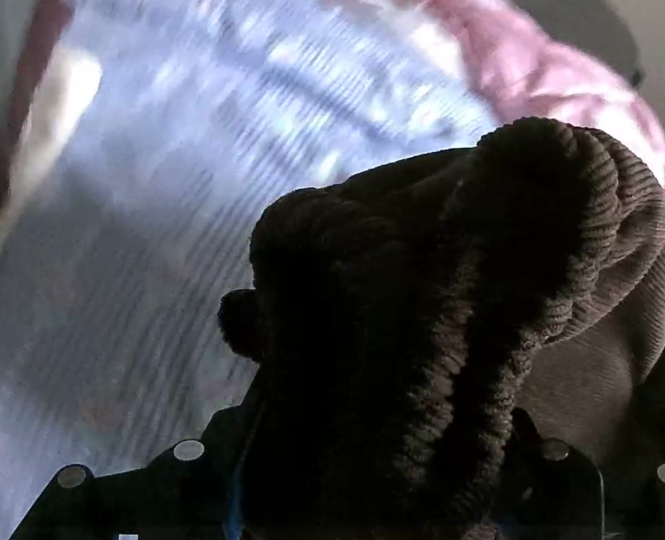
In camera coordinates, the spot at pixel x=89, y=78 has a depth of 24.2 cm.
The spot at pixel x=237, y=366 is at a depth of 22.6 cm.
From the lens, the spot at pixel x=440, y=303 is about 7.9 cm away.
Measured from the camera, the closer of the spot at pixel x=543, y=10 and the spot at pixel x=85, y=422 is the spot at pixel x=85, y=422.
